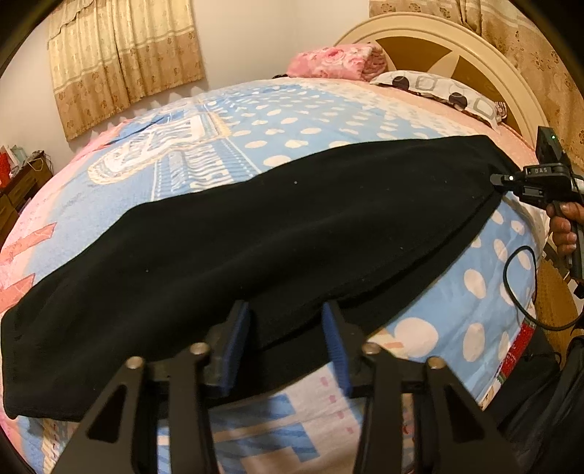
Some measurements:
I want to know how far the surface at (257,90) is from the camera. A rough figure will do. About 74 centimeters from the camera.
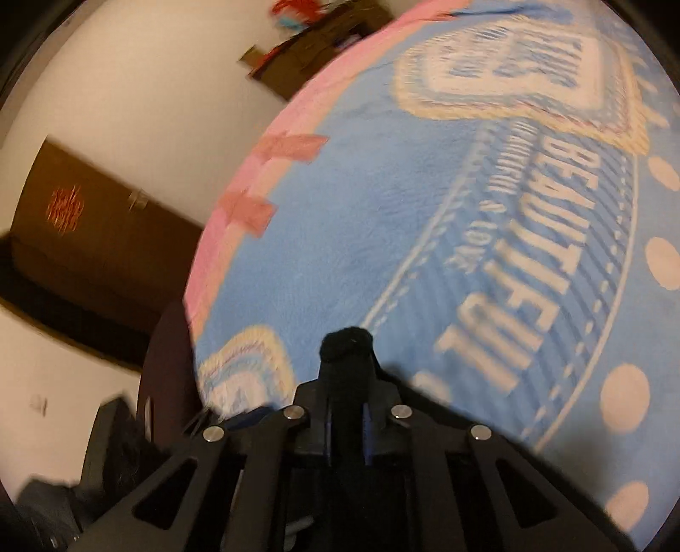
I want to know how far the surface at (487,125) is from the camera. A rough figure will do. About 15 centimeters from the camera.
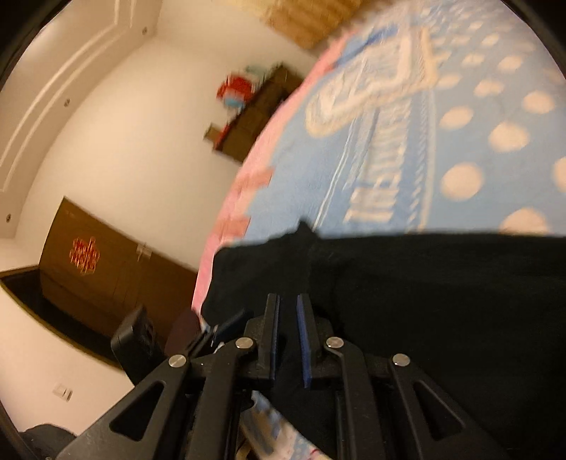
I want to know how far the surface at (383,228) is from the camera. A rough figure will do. About 15 centimeters from the camera.
